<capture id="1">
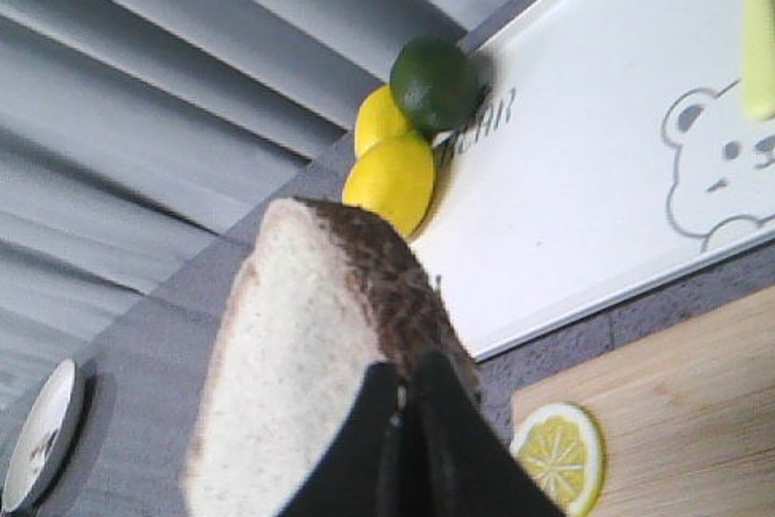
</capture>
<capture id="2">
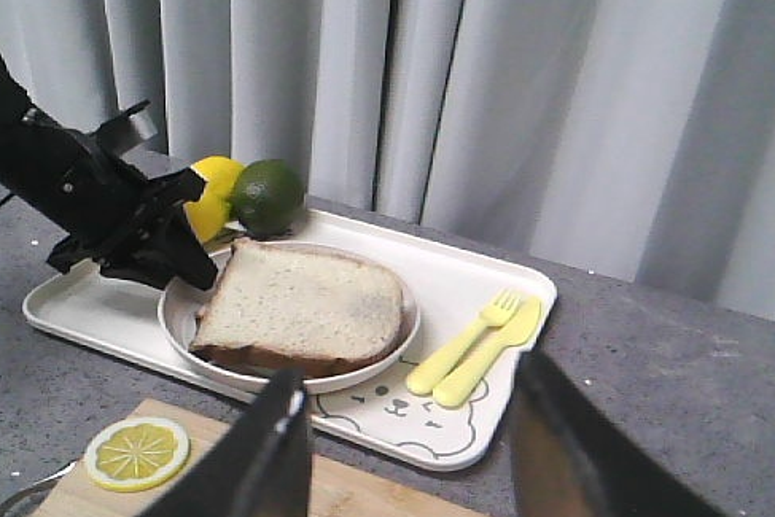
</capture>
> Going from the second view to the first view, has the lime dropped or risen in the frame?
Risen.
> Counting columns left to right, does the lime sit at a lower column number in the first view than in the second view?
No.
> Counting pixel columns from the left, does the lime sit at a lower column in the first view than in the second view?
No.
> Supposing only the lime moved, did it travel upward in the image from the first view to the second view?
No.
